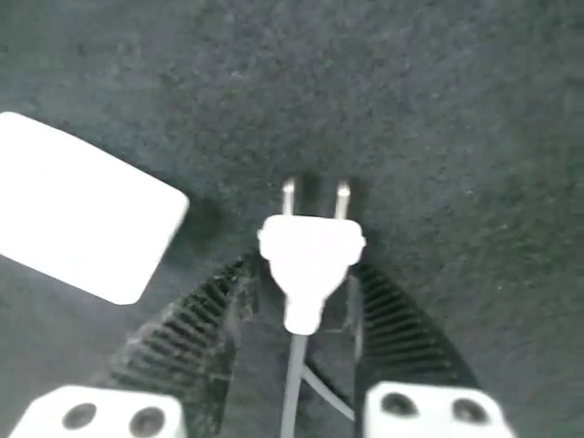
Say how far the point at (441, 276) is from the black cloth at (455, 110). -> 4.9 centimeters
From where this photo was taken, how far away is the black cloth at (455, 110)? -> 9.5 centimeters
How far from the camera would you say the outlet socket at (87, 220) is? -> 11.1 centimeters
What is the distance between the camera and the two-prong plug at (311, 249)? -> 10.9 centimeters
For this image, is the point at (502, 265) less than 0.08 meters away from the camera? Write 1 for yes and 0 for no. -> 0
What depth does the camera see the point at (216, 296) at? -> 10.9 centimeters
